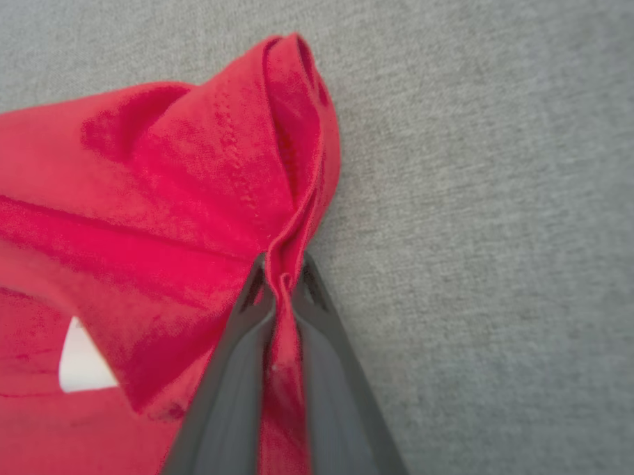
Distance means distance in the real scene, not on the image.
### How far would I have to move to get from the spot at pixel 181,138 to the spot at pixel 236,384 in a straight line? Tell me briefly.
6.9cm

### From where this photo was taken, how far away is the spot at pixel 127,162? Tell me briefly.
Depth: 10.6cm.

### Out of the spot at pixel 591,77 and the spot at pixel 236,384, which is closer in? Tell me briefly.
The spot at pixel 236,384 is the nearer one.

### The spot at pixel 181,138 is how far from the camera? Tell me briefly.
Looks like 9.5cm.

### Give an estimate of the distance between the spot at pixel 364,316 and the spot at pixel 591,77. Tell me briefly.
It's about 8.3cm.

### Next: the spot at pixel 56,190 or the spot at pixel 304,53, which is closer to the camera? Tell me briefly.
The spot at pixel 304,53, I think.

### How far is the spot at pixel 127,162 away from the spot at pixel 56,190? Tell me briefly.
My estimate is 2.8cm.

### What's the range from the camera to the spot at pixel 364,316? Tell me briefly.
Around 9.2cm.

